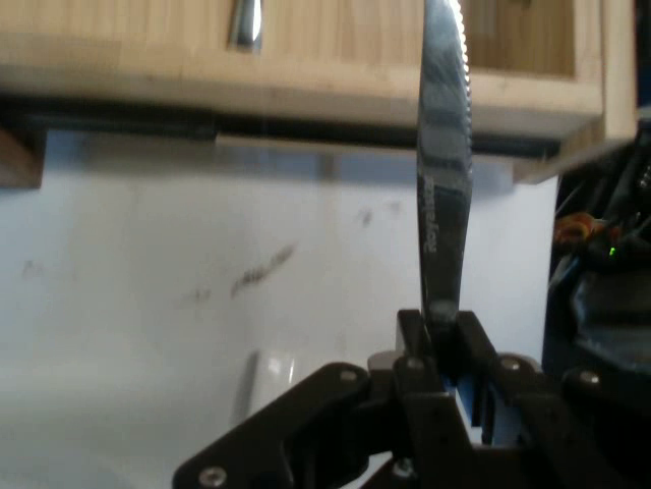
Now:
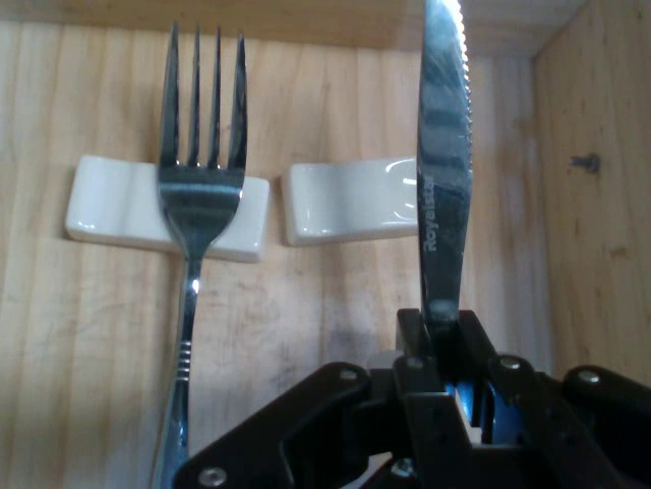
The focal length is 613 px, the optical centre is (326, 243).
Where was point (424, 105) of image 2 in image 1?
moved
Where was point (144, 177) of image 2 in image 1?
out of view
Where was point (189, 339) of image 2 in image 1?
out of view
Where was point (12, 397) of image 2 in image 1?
out of view
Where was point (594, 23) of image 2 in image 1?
out of view
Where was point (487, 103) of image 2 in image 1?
out of view
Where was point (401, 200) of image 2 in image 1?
out of view
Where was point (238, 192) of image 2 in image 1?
out of view
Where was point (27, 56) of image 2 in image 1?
out of view
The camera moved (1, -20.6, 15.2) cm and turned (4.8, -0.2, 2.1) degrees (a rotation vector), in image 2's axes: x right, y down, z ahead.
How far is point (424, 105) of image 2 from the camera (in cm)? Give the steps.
Same point in image 1: it moved, so can't triangulate
Depth ≈ 16.2 cm
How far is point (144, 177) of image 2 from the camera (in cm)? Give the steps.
Same point in image 1: out of view, so can't triangulate
Depth ≈ 23.6 cm
